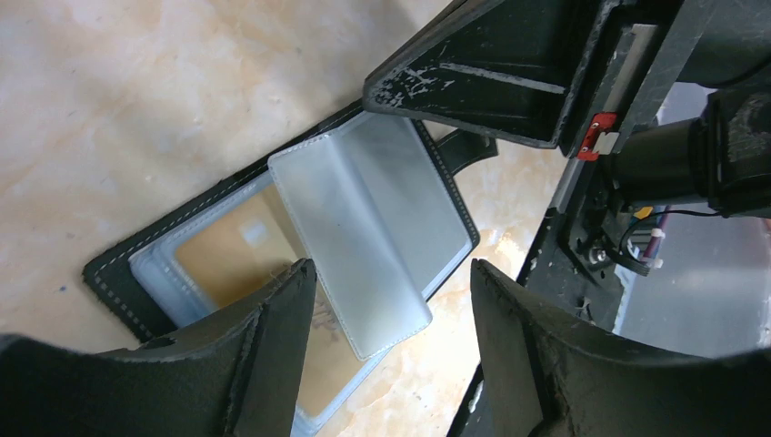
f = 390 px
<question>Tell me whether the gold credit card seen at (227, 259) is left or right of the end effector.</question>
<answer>Left</answer>
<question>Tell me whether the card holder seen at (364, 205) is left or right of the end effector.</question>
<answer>Left</answer>
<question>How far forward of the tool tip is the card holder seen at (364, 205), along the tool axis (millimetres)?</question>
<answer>Roughly 26 mm</answer>
